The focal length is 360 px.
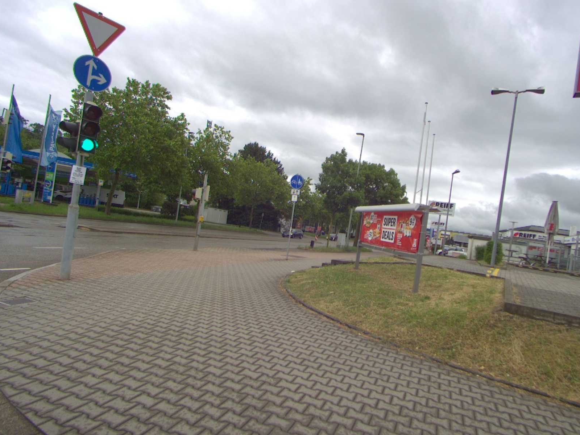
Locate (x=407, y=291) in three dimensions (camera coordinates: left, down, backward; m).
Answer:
(-2.27, 1.39, -6.76)

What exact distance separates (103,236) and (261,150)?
55997mm

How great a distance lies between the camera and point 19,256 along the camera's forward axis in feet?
30.4

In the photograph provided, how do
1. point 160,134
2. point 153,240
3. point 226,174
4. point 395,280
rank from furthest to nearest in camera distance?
point 226,174 > point 160,134 > point 153,240 > point 395,280

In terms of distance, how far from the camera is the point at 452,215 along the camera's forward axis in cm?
3939

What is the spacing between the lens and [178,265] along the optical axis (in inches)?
388

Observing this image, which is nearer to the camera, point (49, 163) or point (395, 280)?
point (395, 280)

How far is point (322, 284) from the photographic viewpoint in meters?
7.91

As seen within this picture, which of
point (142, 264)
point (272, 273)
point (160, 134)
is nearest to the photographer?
point (142, 264)

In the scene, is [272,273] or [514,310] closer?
[514,310]

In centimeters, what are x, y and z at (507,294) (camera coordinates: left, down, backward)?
(-372, 126, -588)

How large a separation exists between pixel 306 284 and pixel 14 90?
38.4 meters

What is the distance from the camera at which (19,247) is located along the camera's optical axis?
10681mm

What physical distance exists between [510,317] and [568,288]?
661 centimetres

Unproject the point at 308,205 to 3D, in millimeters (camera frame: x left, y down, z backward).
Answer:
(-3796, -2250, -71437)

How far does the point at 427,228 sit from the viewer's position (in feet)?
21.7

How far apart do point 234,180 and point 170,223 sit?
9.89 meters

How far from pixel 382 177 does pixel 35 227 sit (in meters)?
25.7

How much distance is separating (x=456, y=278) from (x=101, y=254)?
396 inches

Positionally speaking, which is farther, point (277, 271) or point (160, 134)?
point (160, 134)

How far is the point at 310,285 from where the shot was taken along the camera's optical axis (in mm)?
7994

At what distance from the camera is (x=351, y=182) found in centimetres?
2676

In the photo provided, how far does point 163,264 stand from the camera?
31.4 ft
